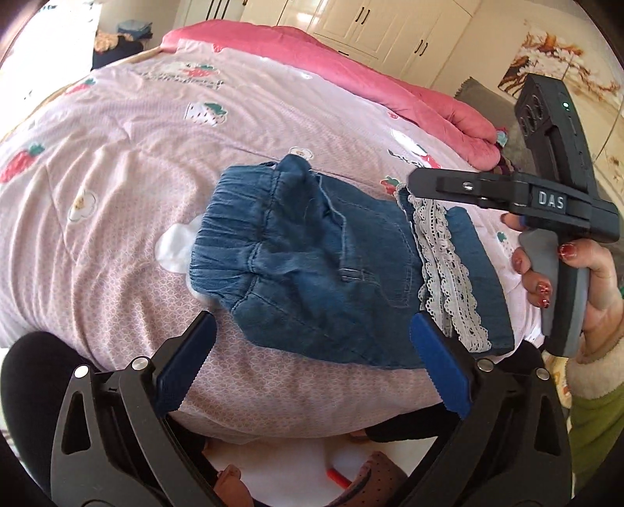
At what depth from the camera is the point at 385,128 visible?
1.701 ft

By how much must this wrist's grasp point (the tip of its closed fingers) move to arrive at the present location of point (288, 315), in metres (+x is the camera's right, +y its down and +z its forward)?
(-0.012, -0.001, -0.009)

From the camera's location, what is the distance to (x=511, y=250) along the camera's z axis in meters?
0.378

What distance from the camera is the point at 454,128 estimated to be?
2.712 feet

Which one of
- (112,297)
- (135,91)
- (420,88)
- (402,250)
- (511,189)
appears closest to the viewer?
(511,189)

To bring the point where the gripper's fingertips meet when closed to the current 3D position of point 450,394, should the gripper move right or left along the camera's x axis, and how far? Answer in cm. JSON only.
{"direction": "right", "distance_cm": 5.0}

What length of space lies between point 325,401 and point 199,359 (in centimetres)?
11.1

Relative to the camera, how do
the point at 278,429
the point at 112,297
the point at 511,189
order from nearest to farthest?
the point at 511,189 < the point at 112,297 < the point at 278,429

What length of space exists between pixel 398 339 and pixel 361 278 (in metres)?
0.063

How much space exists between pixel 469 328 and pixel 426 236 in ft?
0.358

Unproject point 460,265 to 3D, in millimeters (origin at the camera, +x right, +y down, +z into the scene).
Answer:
(168, 19, 235)

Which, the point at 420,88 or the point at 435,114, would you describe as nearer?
the point at 435,114

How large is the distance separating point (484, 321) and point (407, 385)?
11.9cm

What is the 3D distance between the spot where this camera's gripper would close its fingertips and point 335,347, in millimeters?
26

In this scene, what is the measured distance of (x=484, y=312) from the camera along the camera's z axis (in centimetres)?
21.7

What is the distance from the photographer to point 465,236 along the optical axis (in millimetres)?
294

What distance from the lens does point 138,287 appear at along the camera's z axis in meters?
0.127

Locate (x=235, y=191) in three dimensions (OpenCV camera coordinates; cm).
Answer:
(-4.7, -3.6, 14.1)

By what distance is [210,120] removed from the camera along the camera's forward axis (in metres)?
0.270

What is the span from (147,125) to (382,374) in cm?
36.6

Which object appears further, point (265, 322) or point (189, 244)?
point (189, 244)

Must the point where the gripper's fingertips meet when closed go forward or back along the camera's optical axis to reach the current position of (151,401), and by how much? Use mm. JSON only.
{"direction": "back", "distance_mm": 84}

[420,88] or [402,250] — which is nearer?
[402,250]

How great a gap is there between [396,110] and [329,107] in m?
0.393

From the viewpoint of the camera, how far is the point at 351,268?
5.14 inches

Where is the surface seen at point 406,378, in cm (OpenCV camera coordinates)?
(8.4, 11.4, 17.9)

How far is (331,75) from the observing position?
0.627 metres
